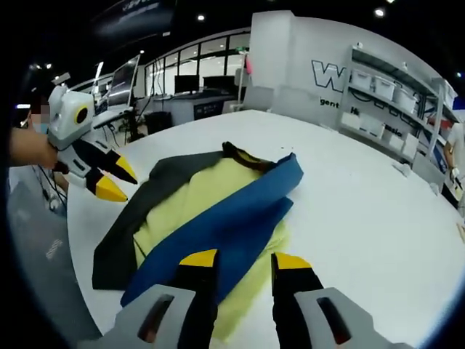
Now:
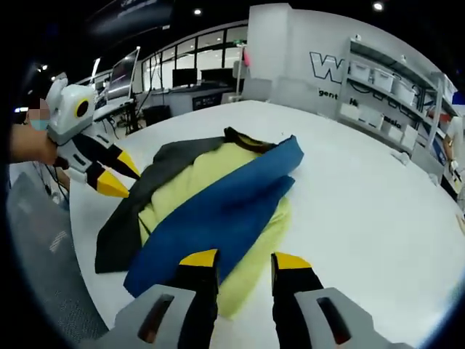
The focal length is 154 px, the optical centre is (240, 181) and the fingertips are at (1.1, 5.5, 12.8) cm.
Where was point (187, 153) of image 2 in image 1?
[184, 168]
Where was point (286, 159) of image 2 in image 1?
[285, 180]
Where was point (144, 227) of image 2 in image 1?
[140, 249]
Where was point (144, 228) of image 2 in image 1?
[140, 251]
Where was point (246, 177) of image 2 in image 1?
[245, 199]
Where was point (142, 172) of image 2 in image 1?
[138, 188]
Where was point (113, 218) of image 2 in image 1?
[110, 235]
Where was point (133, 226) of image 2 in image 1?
[128, 247]
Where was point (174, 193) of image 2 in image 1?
[169, 213]
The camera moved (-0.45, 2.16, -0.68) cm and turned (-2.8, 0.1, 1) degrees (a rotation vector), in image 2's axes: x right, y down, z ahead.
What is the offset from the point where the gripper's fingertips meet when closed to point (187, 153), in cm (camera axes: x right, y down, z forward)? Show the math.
Match in image 1: (184, 168)
Lens distortion: small
Corrected for the turn = (184, 168) rotated by (2.8, -0.1, -1) degrees = (183, 161)
Shift in y = 161 - 153 = 8 px, too small to triangulate
Depth ≈ 30.2 cm
Right of the camera ≈ -11.2 cm
Down from the camera ≈ -6.0 cm
Offset = (right, down, depth) - fingertips = (-11.2, -6.0, 30.2) - (1.1, 5.5, 12.8) = (-12.3, -11.5, 17.4) cm
Between the fingers? no
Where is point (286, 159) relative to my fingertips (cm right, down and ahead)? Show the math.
Match in image 1: (285, 180)
Lens distortion: small
Corrected for the turn = (285, 180) rotated by (2.8, -0.1, -1) degrees = (285, 172)
Shift in y = 172 - 159 = 13 px
Pixels from centre = 172 - 181 = -9 px
Depth = (focal length × move down - pixels from centre × move ahead) / shift = (154 × 2.16 - (-9) × (-0.68)) / 13 = (332.64 - 6.12) / 13 = 326.52 / 13 = 25.1 cm
Right of the camera ≈ 7.8 cm
Down from the camera ≈ -3.8 cm
Offset = (right, down, depth) - fingertips = (7.8, -3.8, 25.1) - (1.1, 5.5, 12.8) = (6.7, -9.3, 12.3) cm
Between the fingers? no
